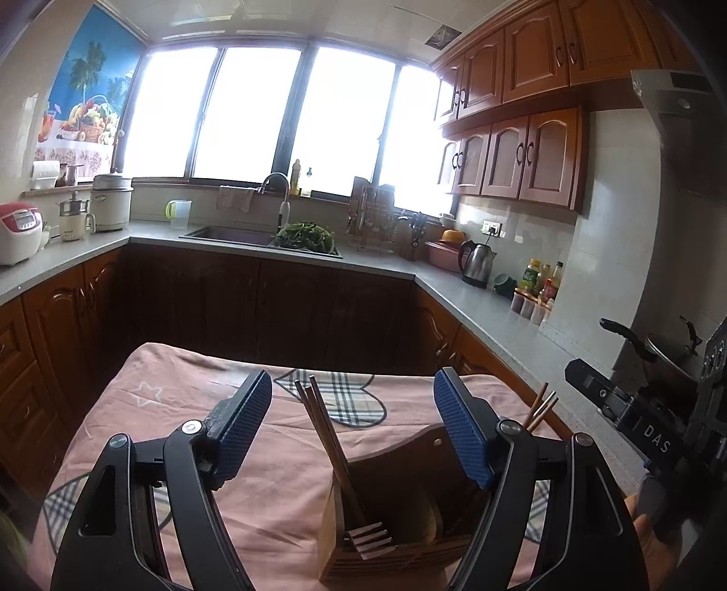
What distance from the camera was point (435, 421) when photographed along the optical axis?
439 mm

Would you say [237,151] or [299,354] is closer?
[299,354]

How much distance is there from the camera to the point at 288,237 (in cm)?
140.2

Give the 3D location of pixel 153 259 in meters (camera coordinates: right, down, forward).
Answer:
(-0.925, -0.184, 1.081)

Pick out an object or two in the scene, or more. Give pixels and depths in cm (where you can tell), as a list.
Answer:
- sink (236, 237)
- pan handle (623, 332)
- kettle (477, 264): 136.2 cm
- U-shaped kitchen counter (477, 300)
- wooden utensil holder (400, 509): 17.8 cm
- pink cloth (282, 514): 23.4 cm

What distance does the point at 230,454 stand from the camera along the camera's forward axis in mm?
73

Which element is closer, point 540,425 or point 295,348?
point 540,425

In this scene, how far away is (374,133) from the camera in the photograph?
1.743 meters

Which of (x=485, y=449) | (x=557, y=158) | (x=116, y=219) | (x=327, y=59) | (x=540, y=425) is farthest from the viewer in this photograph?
(x=327, y=59)

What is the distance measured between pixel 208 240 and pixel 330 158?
103.1cm

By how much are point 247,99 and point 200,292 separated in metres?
1.408

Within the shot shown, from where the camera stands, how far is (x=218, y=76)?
4.562 ft

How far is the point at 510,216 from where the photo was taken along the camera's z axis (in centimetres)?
137.5

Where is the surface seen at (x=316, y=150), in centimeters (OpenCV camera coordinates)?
(-22.8, -101.1, 172.2)

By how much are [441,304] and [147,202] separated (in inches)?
75.31

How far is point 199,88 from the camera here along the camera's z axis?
1.385 m

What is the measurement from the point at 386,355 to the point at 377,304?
0.296 m

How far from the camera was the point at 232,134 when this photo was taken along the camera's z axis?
159.1cm
